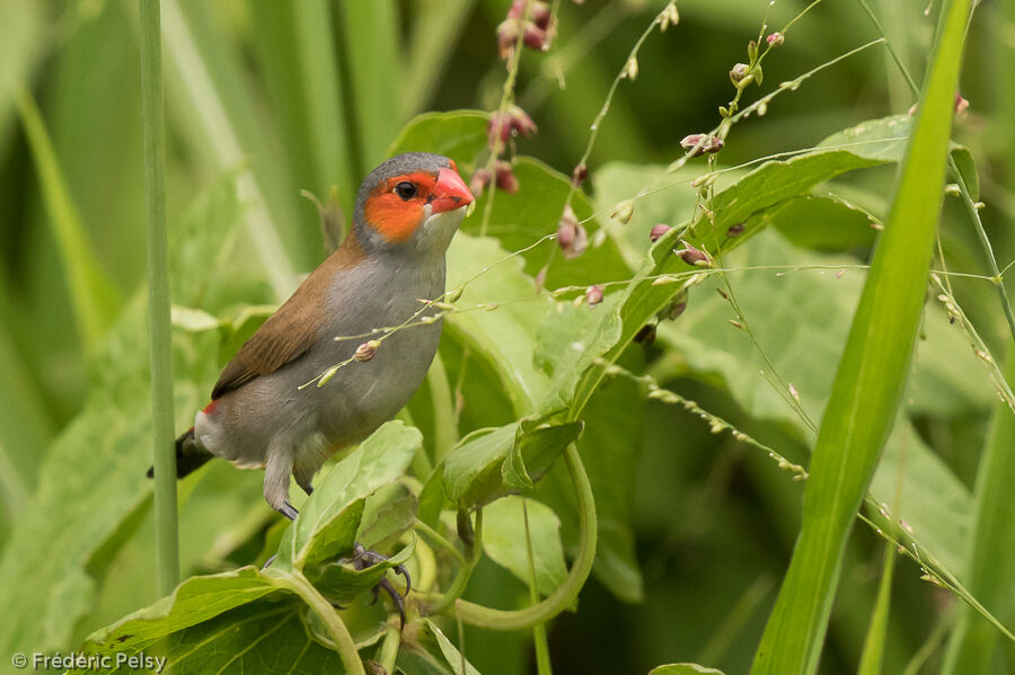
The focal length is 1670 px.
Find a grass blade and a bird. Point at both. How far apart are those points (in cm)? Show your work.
Grass blade: pixel (69, 231), depth ≈ 54.0 cm
Bird: pixel (335, 335), depth ≈ 38.9 cm
Gap in the image plane ≈ 10.7 cm
Depth gap = 54.0 - 38.9 = 15.1 cm
Straight-line distance = √(gap in the image plane² + depth gap²) = √(10.7² + 15.1²) = 18.5 cm
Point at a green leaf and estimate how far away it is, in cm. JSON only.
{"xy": [502, 322], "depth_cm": 42.9}
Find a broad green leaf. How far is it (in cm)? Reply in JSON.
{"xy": [811, 171], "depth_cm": 35.3}
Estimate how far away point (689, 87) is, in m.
0.718
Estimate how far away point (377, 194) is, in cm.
40.3
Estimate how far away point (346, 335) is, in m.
0.390
